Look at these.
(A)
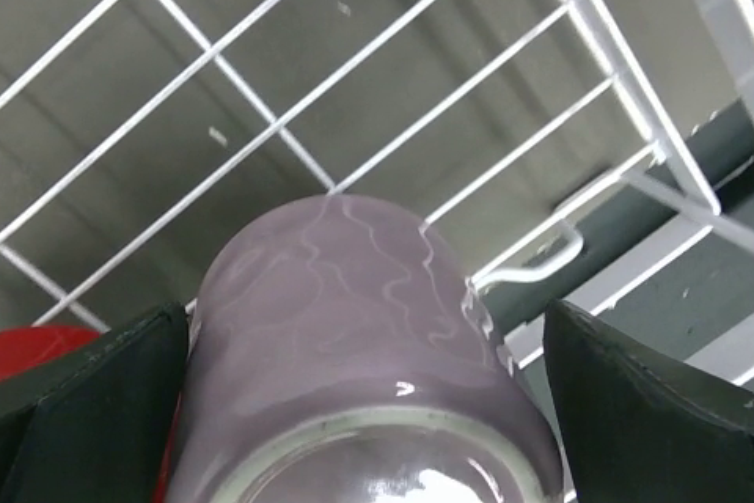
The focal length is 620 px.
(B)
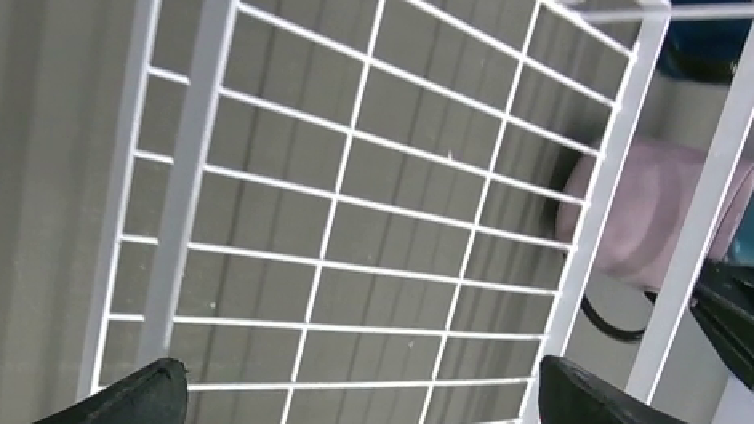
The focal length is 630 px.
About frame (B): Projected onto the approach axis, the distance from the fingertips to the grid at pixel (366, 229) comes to fifteen centimetres.
